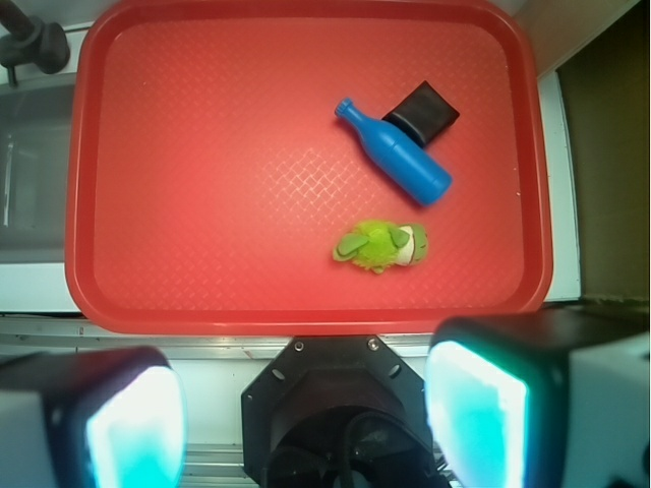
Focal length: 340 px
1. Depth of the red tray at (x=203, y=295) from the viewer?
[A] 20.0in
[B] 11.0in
[B]
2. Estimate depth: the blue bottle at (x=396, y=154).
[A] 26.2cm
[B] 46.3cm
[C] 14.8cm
[A]
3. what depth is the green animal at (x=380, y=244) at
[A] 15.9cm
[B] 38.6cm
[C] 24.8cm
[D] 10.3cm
[C]
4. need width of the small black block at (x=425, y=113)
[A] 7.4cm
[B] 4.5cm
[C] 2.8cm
[B]
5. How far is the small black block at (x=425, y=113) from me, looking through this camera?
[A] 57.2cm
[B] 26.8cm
[B]
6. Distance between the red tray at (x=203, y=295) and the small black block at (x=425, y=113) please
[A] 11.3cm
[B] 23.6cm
[B]
